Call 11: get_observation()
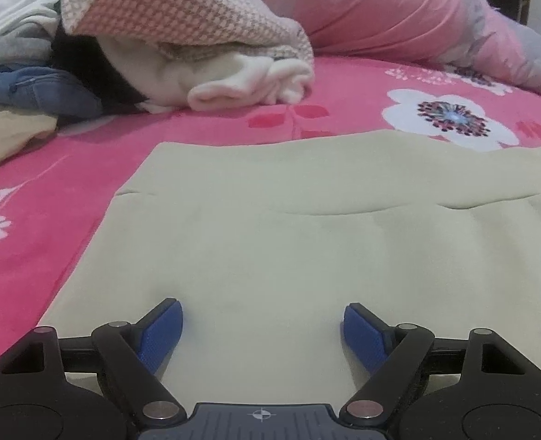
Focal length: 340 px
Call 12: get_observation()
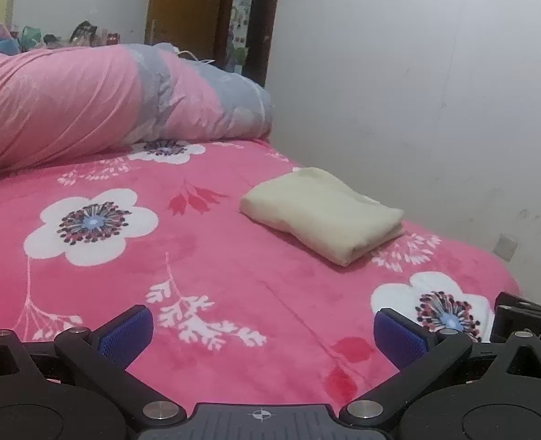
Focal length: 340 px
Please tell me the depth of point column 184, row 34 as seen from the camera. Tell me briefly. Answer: About 226.4 centimetres.
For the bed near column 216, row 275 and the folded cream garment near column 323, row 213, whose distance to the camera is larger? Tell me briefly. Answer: the folded cream garment
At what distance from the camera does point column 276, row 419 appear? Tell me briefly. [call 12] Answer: Depth: 5.8 centimetres.
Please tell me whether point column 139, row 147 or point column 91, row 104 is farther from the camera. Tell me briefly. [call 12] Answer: Point column 139, row 147, by depth.
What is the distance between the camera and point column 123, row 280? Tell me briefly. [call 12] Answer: I'd say 43.5 centimetres.
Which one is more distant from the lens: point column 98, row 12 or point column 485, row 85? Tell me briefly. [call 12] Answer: It would be point column 98, row 12.
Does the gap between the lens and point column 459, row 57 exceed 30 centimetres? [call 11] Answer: yes
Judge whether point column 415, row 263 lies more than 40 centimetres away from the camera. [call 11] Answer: no
